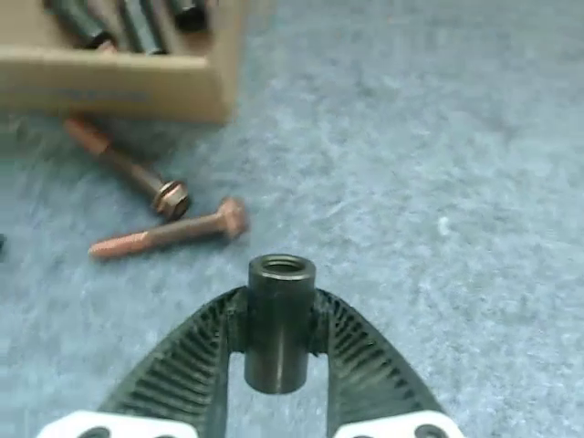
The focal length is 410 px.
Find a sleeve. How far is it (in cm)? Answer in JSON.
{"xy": [276, 351], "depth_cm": 10.7}
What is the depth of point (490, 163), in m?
0.208
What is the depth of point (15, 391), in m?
0.188
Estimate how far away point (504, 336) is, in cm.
19.4
